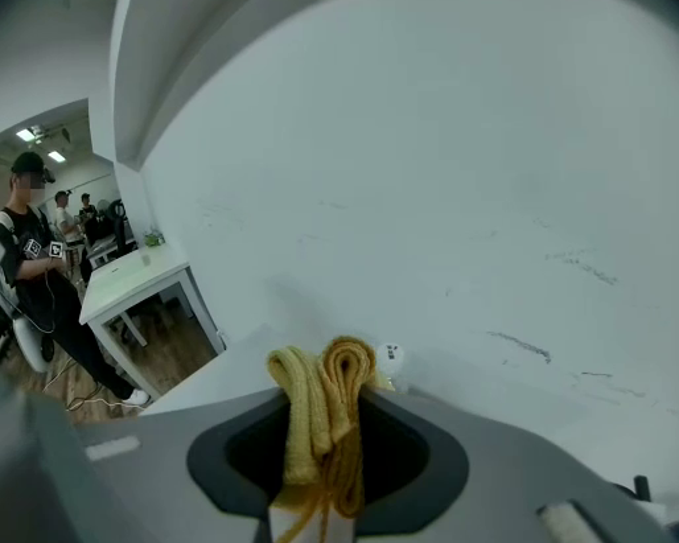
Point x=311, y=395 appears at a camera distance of 0.08m.
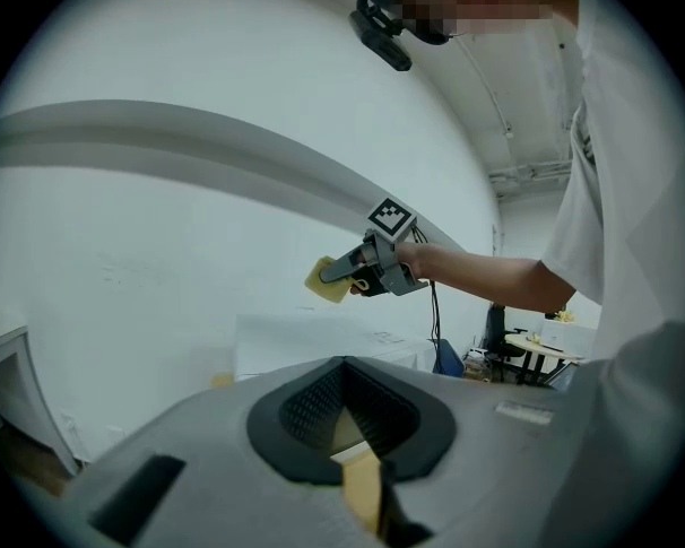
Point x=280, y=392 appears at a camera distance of 0.06m.
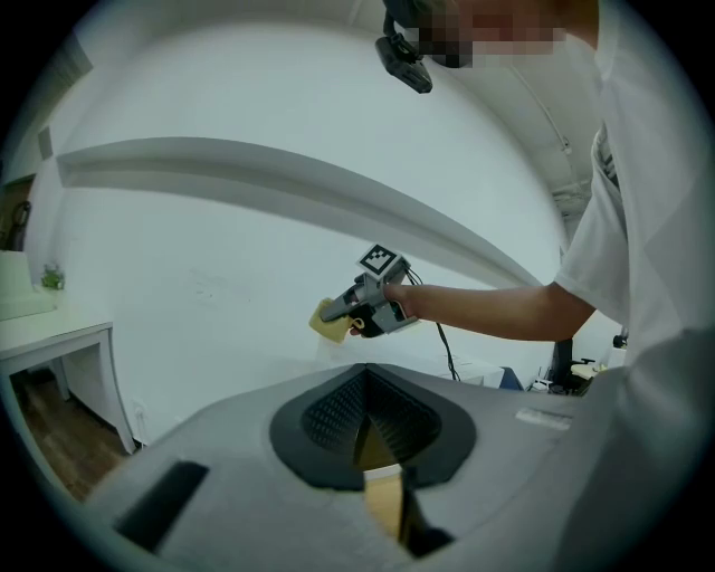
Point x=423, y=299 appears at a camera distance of 0.28m.
